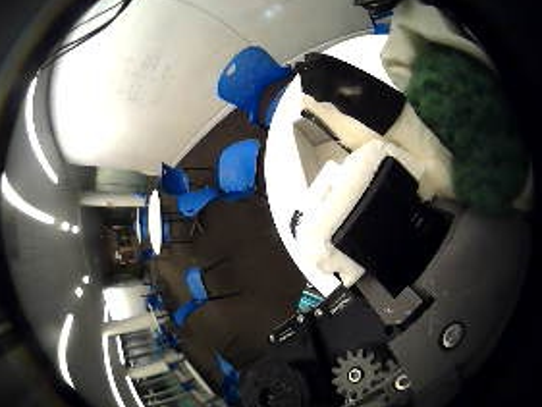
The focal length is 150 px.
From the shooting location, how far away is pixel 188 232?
8.328 ft

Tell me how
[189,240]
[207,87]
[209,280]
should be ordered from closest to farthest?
[207,87]
[209,280]
[189,240]

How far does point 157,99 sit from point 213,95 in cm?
82.2

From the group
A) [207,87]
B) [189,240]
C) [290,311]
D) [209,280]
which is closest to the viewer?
[290,311]

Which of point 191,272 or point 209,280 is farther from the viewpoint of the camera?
point 209,280

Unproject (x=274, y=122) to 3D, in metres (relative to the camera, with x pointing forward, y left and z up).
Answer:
(0.541, -0.017, 0.329)

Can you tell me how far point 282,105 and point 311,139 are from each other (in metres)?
0.27

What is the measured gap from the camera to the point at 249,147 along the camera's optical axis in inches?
41.33

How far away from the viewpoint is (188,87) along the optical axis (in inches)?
54.88

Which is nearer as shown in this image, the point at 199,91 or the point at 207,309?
the point at 199,91

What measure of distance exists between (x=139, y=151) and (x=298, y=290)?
3883 mm

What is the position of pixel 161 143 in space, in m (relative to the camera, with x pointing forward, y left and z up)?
(2.364, 2.241, 1.234)

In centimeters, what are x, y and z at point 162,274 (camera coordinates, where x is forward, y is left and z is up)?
(379.6, 361.8, -240.1)

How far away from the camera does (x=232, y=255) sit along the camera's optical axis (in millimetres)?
1821

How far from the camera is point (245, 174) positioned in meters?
1.04

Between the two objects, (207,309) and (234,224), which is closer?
(234,224)

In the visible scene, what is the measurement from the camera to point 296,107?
49.0 cm

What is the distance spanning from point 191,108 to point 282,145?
2.17m

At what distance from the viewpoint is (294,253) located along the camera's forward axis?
0.47 meters

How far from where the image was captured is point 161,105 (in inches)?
59.05

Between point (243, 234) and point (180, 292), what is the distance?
2.96m

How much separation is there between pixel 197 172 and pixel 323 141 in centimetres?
256.8

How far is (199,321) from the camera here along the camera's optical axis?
2.38 metres
